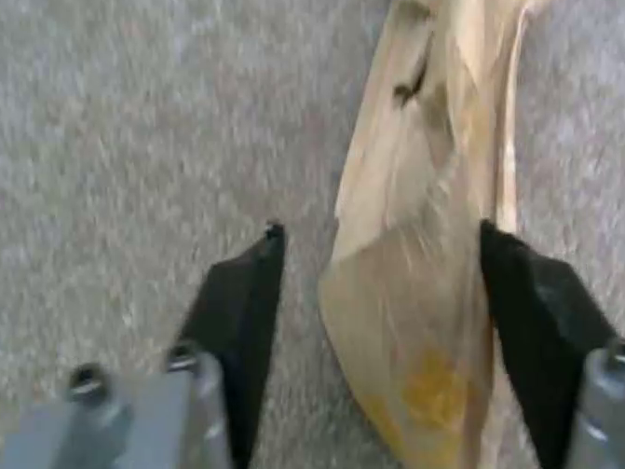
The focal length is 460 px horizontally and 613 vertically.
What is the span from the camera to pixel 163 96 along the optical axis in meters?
0.168

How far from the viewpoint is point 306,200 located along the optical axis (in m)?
0.167

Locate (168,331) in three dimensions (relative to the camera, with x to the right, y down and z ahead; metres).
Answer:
(-0.046, 0.023, 0.148)

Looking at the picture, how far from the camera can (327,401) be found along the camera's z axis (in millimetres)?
151

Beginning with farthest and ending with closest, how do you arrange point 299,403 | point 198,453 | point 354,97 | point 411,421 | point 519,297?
point 354,97 → point 299,403 → point 411,421 → point 519,297 → point 198,453

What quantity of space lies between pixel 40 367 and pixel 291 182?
9.0cm

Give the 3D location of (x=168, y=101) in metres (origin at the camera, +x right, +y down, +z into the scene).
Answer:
(-0.051, -0.035, 0.168)

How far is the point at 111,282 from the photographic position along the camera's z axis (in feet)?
0.489

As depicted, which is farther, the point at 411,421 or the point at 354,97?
the point at 354,97

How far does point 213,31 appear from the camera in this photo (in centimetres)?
17.8

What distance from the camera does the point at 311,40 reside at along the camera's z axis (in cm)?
18.4

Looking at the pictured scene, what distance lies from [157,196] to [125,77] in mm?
35

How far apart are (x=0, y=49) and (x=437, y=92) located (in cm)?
14.5

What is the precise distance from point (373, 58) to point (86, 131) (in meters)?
0.109

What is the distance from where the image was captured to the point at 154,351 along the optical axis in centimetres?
14.6

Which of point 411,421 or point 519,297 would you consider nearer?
point 519,297

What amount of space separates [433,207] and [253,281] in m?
0.048

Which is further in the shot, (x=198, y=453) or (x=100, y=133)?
(x=100, y=133)

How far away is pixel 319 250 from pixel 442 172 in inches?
2.29

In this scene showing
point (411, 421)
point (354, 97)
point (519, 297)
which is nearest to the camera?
point (519, 297)

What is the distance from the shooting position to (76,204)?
6.05 inches

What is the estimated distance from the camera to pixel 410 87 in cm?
15.6

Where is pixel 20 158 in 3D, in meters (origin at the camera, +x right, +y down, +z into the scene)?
(-0.094, -0.018, 0.155)
